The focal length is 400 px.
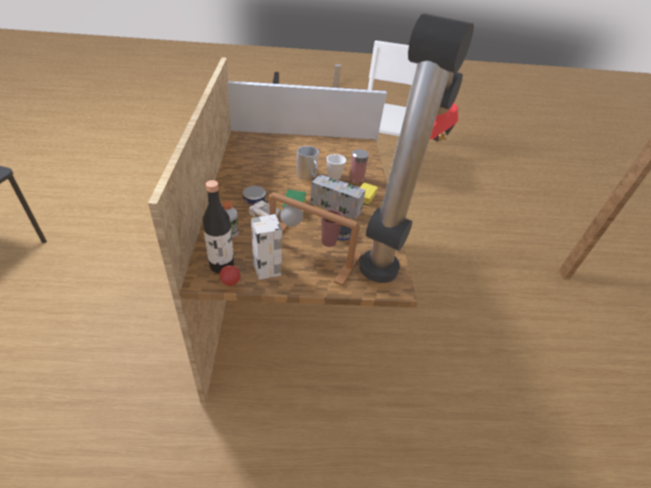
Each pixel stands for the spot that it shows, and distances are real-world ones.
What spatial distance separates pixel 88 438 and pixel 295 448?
30.27 inches

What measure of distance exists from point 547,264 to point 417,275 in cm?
82.6

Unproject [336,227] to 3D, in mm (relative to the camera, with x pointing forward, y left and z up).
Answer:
(1202, -32, 51)

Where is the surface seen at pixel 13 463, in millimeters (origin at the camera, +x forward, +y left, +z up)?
(1342, 1099, -771)

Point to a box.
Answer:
(267, 246)

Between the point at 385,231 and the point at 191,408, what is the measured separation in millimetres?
1073

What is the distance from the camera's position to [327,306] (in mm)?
2004

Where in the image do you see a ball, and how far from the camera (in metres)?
(291, 216), 1.206 metres

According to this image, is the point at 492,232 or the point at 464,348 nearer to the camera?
the point at 464,348

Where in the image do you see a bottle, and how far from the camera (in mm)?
[217,230], 1088 mm

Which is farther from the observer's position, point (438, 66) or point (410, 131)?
point (410, 131)

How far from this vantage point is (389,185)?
106.0 cm

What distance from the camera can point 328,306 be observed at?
2005mm

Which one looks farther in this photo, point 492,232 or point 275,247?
point 492,232

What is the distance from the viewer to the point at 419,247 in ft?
7.910

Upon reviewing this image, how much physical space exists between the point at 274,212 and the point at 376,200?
481mm

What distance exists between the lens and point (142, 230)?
229.7 centimetres

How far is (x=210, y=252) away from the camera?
1.150 meters

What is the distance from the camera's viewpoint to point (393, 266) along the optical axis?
48.98 inches

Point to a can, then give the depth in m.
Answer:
(358, 166), 1.591 m

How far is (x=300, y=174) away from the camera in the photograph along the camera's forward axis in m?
1.618
